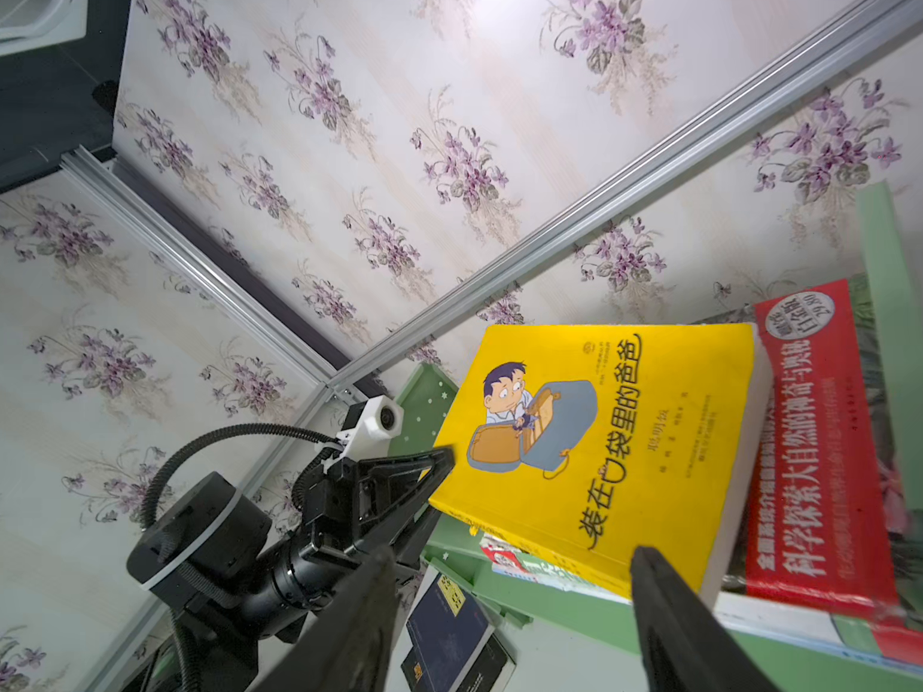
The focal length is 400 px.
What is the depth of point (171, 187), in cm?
76.3
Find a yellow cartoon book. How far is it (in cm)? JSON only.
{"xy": [603, 426], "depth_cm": 24.1}
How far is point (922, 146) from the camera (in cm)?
37.2
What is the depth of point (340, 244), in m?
0.716
